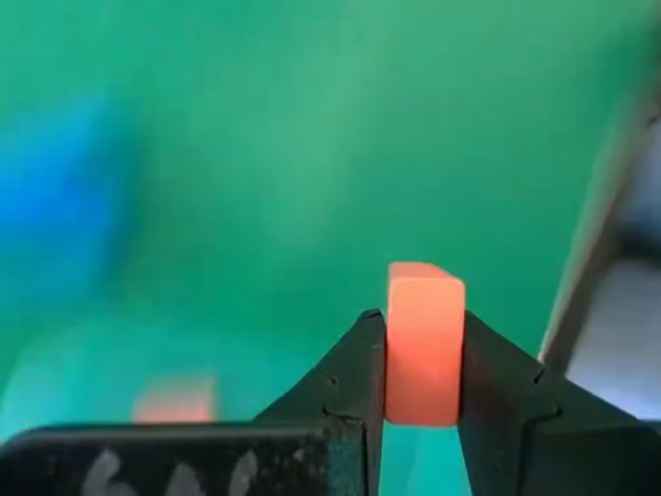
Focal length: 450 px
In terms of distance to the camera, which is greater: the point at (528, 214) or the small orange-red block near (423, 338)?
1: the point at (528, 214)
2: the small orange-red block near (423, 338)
1
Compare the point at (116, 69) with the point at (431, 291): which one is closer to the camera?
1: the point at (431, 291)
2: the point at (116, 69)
1
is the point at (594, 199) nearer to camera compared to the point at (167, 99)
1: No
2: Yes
1
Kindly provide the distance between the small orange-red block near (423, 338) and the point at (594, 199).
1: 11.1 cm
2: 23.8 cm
2
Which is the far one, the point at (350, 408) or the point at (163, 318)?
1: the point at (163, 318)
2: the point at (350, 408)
1
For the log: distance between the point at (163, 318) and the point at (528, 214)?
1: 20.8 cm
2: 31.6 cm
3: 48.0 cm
1
